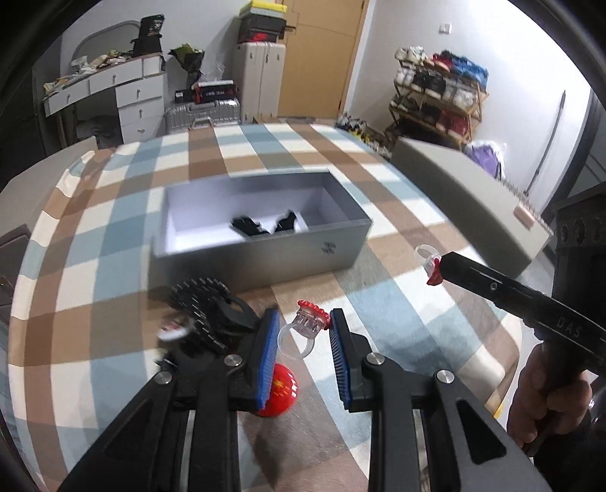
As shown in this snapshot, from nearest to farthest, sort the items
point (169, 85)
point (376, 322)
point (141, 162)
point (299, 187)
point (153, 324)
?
point (153, 324), point (376, 322), point (299, 187), point (141, 162), point (169, 85)

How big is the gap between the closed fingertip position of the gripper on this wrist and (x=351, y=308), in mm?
93

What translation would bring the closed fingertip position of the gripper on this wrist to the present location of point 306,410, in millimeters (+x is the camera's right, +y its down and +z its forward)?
(3, 77, 15)

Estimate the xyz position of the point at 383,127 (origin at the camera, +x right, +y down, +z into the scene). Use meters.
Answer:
(0.736, -1.222, 1.830)

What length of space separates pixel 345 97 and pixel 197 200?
2.49 metres

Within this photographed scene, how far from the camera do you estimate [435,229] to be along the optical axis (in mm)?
326

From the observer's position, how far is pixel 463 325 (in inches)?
8.38

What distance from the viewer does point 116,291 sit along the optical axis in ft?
0.58

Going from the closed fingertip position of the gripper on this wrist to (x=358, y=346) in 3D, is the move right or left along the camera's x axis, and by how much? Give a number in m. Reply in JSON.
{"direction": "right", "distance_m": 0.022}

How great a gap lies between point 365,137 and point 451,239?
152.2 cm

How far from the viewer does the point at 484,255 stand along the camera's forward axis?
34.6 cm

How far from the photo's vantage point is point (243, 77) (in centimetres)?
116.8

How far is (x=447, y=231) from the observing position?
0.33 metres

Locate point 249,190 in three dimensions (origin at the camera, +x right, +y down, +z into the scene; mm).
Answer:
(-58, -73, 236)

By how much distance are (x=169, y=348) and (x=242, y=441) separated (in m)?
0.09

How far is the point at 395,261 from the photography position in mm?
263

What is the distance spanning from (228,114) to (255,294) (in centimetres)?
138.0

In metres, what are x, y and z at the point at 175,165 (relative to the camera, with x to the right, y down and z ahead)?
(-0.224, -0.164, 0.341)

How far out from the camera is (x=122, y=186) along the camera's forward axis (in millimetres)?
287

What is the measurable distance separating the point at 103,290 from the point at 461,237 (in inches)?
19.72

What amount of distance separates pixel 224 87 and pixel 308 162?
45.20 inches

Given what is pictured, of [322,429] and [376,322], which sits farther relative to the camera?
[376,322]

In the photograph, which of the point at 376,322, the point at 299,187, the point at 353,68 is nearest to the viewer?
the point at 376,322

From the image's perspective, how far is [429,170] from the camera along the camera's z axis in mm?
434

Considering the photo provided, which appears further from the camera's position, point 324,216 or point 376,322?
point 324,216

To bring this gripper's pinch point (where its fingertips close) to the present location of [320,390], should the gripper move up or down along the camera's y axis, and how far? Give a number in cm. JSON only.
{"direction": "down", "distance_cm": 6.6}

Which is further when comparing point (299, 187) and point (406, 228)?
point (406, 228)
